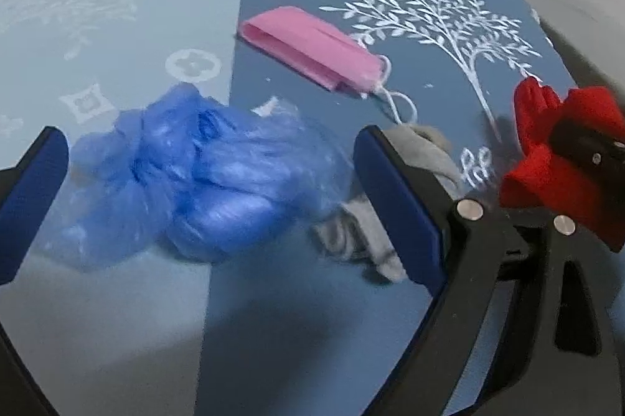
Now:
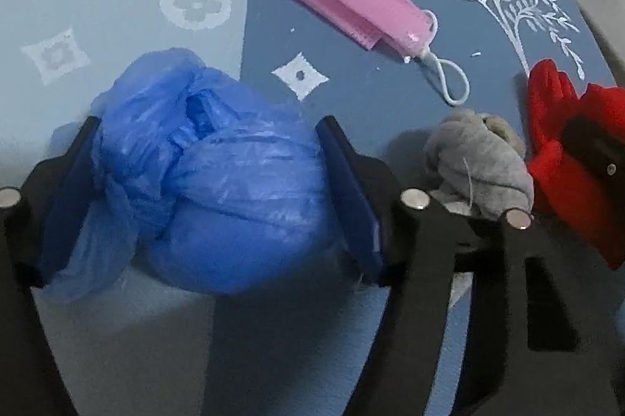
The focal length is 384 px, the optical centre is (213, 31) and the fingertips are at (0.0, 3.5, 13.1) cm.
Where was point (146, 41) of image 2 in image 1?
[157, 90]
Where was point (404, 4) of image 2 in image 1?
[362, 53]
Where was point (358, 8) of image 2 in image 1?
[322, 60]
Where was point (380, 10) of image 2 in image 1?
[340, 60]
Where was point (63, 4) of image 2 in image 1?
[86, 65]
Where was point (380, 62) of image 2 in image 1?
[340, 99]
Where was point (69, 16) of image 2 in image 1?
[93, 74]
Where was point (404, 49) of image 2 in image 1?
[360, 87]
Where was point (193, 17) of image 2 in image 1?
[191, 73]
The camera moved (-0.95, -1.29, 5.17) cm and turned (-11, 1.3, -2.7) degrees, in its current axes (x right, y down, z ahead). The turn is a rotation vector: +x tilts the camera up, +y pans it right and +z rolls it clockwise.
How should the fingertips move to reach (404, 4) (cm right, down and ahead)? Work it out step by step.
Match in image 1: (362, 53)
Lens distortion: too large to triangulate
Estimated depth ≈ 17.1 cm
Right of the camera ≈ 9.4 cm
Down from the camera ≈ -1.3 cm
Offset = (right, down, depth) − fingertips = (9.4, -1.3, 17.1) − (0.0, 3.5, 13.1) = (9.4, -4.8, 4.0) cm
Is that point where the fingertips would close? no
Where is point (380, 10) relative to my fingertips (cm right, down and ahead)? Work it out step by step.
Match in image 1: (340, 60)
Lens distortion: too large to triangulate
Estimated depth ≈ 16.7 cm
Right of the camera ≈ 7.8 cm
Down from the camera ≈ -1.0 cm
Offset = (right, down, depth) − fingertips = (7.8, -1.0, 16.7) − (0.0, 3.5, 13.1) = (7.8, -4.5, 3.6) cm
Is that point where the fingertips would close? no
